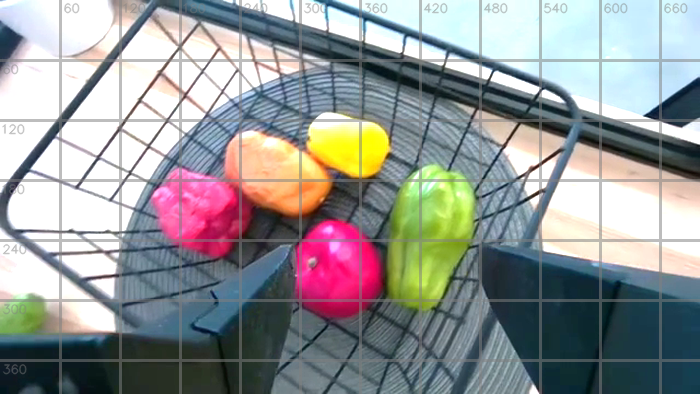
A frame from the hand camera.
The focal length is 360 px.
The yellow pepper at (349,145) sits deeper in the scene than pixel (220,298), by 211 millimetres.
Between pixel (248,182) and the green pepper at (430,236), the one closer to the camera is the green pepper at (430,236).
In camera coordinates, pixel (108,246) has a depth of 334 millimetres.
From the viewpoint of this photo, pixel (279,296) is 86 millimetres away.
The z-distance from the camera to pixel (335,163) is 283 millimetres.
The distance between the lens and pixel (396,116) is 340 millimetres.
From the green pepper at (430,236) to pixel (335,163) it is 97 millimetres.
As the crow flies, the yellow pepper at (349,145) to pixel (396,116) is 82 millimetres.
